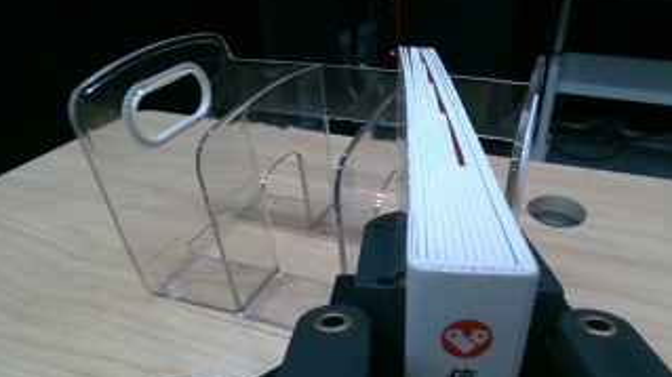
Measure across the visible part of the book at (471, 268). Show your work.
Actual size ≈ 1.9 cm
Edge pixels: (408, 268), (539, 268)
Size in pixels = 539 − 408 = 131 px
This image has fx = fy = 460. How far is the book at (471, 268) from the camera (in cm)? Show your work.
Distance = focal length × actual size ÷ size in pixels = 460 × 1.9 ÷ 131 = 6.7 cm
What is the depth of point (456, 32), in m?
1.530
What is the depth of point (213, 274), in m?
0.339
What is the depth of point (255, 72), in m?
0.346
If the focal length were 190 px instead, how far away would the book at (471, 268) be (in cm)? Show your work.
Distance = focal length × actual size ÷ size in pixels = 190 × 1.9 ÷ 131 = 2.8 cm
